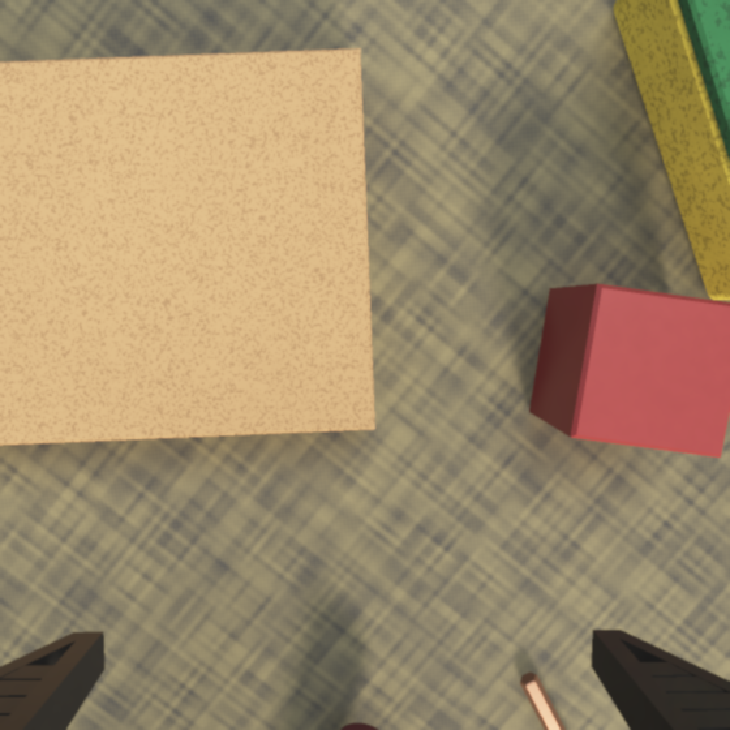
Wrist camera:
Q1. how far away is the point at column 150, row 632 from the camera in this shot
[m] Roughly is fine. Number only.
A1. 0.21

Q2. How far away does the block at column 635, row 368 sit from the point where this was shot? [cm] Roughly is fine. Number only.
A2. 16

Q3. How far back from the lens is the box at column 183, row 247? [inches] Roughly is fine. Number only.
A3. 7

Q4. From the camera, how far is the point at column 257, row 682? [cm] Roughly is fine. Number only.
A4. 21

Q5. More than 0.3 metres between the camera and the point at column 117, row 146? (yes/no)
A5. no

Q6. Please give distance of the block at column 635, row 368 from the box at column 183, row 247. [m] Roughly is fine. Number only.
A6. 0.13

